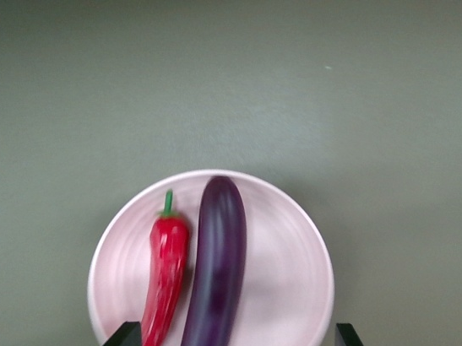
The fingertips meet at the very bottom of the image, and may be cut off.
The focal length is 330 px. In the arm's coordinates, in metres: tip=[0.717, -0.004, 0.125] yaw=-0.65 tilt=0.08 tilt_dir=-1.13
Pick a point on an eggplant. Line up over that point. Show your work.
Eggplant: at (220, 257)
Spot straight below the gripper: (238, 272)
Offset right in the picture ≈ -0.012 m
Offset up in the picture ≈ 0.013 m
Picture right, in the arm's axes = (cos(yaw), sin(yaw)) = (cos(-0.65), sin(-0.65)) = (0.796, -0.605)
Picture up, in the arm's axes = (-sin(yaw), cos(yaw)) = (0.605, 0.796)
Move = offset right × picture right + offset up × picture up = -0.012 × (0.796, -0.605) + 0.013 × (0.605, 0.796) = (-0.002, 0.018) m
Goal = tip + move = (0.717, -0.004) + (-0.002, 0.018) = (0.715, 0.014) m
Length of the move = √((-0.002)² + 0.018²) = 0.018 m
Lined up before the move (within 0.02 m)? 0.018 < 0.02, so yes
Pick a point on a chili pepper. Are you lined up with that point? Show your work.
Chili pepper: at (170, 232)
Spot straight below the gripper: (238, 272)
Offset right in the picture ≈ -0.053 m
Offset up in the picture ≈ 0.030 m
Picture right, in the arm's axes = (cos(yaw), sin(yaw)) = (cos(-0.65), sin(-0.65)) = (0.796, -0.605)
Picture up, in the arm's axes = (-sin(yaw), cos(yaw)) = (0.605, 0.796)
Move = offset right × picture right + offset up × picture up = -0.053 × (0.796, -0.605) + 0.030 × (0.605, 0.796) = (-0.024, 0.056) m
Goal = tip + move = (0.717, -0.004) + (-0.024, 0.056) = (0.693, 0.052) m
Length of the move = √((-0.024)² + 0.056²) = 0.061 m
Lined up (within 0.02 m)? 0.061 ≥ 0.02, so no
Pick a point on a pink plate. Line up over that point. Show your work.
Pink plate: at (283, 320)
Spot straight below the gripper: (238, 272)
Offset right in the picture ≈ 0.039 m
Offset up in the picture ≈ -0.056 m
Picture right, in the arm's axes = (cos(yaw), sin(yaw)) = (cos(-0.65), sin(-0.65)) = (0.796, -0.605)
Picture up, in the arm's axes = (-sin(yaw), cos(yaw)) = (0.605, 0.796)
Move = offset right × picture right + offset up × picture up = 0.039 × (0.796, -0.605) + (-0.056) × (0.605, 0.796) = (-0.003, -0.068) m
Goal = tip + move = (0.717, -0.004) + (-0.003, -0.068) = (0.714, -0.072) m
Length of the move = √((-0.003)² + (-0.068)²) = 0.068 m
Lined up before the move (within 0.02 m)? 0.068 ≥ 0.02, so no
